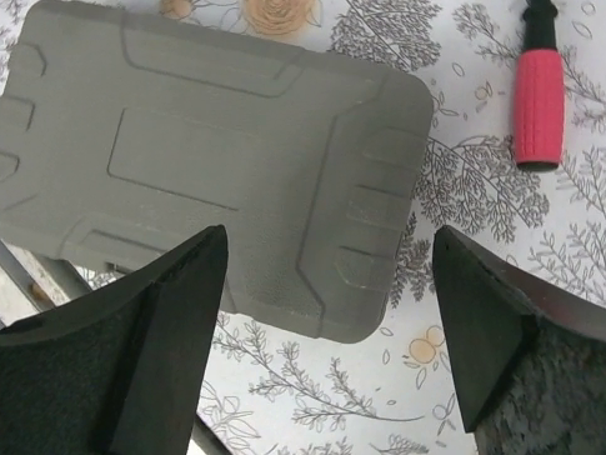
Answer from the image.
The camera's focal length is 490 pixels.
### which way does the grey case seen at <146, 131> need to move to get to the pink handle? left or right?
Right.

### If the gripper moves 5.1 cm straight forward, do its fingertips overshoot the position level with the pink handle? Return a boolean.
False

